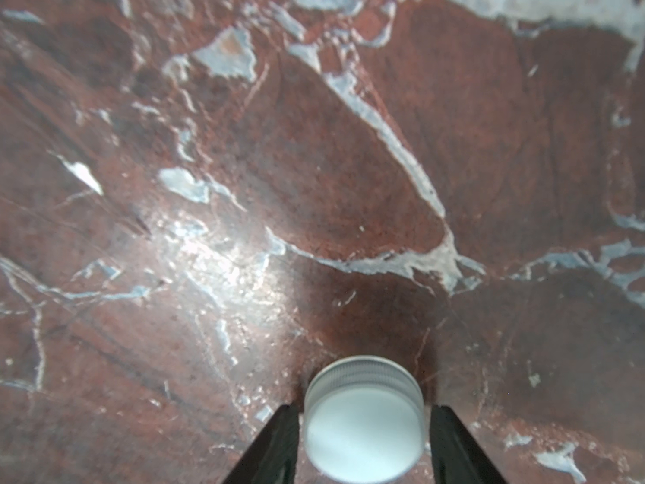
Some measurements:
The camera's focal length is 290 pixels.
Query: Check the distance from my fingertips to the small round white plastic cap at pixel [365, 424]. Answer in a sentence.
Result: The gap from the gripper tips to the small round white plastic cap at pixel [365, 424] is around 0.009 meters.
